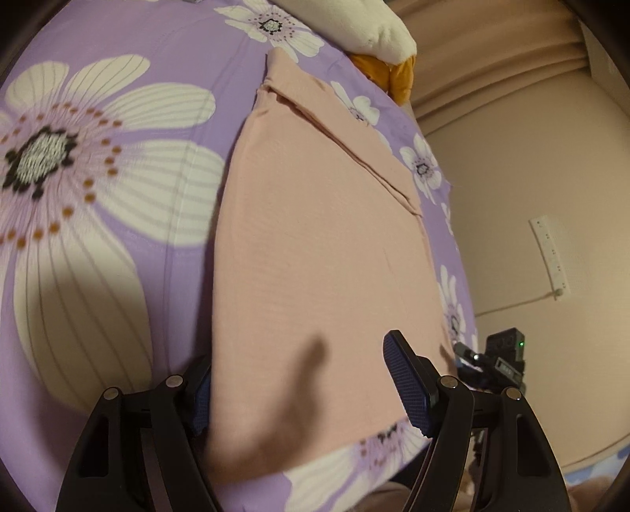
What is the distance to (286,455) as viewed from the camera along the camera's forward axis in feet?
0.33

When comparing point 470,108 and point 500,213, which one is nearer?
point 500,213

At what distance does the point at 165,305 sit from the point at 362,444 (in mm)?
165

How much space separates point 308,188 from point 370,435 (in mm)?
207

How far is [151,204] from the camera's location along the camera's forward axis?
99 mm

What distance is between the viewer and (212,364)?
8.5 cm

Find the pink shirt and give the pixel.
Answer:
[315, 256]

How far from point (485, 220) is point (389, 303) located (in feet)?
3.84

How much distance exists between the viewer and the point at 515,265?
33.90 inches

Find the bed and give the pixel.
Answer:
(117,98)

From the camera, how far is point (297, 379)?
0.13m

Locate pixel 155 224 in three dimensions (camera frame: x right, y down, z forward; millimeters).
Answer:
(-77, -22, 99)

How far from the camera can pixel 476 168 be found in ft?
3.61

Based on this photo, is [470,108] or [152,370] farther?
[470,108]

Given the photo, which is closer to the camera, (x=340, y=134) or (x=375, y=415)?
(x=375, y=415)

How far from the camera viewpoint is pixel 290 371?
0.12 m

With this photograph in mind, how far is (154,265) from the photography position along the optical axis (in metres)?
0.09

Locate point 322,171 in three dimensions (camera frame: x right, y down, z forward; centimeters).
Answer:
(0.8, -9.9, 22.8)

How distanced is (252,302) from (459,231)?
130.5 centimetres
